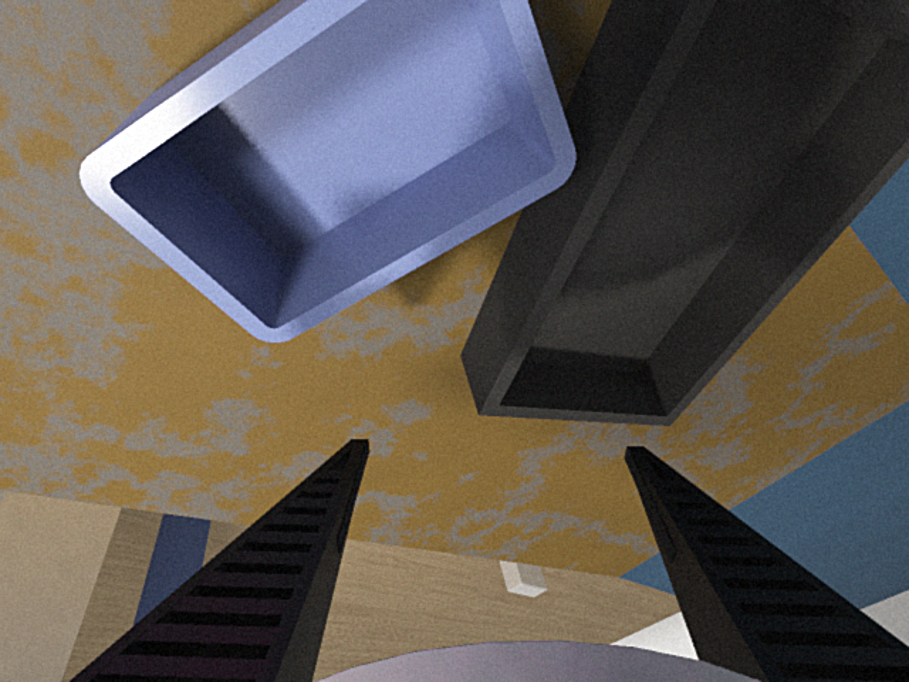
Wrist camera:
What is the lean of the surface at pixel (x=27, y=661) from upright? 0°
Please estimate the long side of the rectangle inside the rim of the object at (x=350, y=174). 7.8 centimetres
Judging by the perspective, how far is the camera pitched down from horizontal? 47°
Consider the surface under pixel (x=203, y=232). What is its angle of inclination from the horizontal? 90°
